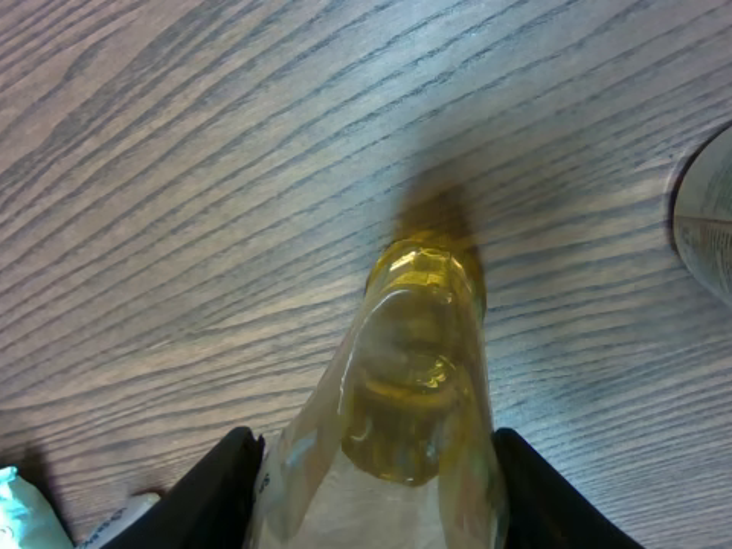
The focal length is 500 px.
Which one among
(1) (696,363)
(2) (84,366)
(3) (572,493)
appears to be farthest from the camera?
(2) (84,366)

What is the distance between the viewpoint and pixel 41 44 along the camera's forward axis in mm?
196

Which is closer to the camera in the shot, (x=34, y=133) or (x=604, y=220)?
(x=604, y=220)

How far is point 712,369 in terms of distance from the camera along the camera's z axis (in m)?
0.180

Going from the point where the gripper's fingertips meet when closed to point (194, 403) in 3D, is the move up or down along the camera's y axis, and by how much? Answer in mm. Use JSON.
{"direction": "down", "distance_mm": 26}

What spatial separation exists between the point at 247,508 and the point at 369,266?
121 mm

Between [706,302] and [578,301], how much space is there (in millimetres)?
45

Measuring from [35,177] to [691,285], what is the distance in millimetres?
265

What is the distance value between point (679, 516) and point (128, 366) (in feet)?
0.826

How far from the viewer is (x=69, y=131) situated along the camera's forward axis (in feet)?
0.670

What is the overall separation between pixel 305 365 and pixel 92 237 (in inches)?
4.23

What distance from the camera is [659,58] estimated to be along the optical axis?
15.4cm

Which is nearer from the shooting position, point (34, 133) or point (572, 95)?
point (572, 95)

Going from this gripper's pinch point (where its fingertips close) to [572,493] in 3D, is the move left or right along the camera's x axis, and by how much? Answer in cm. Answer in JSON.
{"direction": "right", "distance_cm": 2.5}

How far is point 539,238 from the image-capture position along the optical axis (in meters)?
0.179

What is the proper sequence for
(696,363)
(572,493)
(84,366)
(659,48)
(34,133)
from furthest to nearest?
1. (84,366)
2. (34,133)
3. (696,363)
4. (659,48)
5. (572,493)

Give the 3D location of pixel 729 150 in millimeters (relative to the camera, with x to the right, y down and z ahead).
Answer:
(107, -36, 139)

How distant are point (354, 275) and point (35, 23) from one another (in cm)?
15.6

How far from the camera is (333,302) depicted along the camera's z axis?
204 millimetres

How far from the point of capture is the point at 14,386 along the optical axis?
0.830ft

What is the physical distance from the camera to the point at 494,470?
0.083 metres

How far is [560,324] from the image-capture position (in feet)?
0.615

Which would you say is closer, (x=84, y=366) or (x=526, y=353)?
(x=526, y=353)

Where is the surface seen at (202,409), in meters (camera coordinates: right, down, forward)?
(-0.076, 0.063, 0.234)

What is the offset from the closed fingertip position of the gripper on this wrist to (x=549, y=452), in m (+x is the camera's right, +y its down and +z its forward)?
(0.074, 0.040, 0.110)

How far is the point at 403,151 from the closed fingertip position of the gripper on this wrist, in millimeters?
117

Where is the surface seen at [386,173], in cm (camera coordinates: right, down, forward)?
(0.8, -3.8, 18.4)
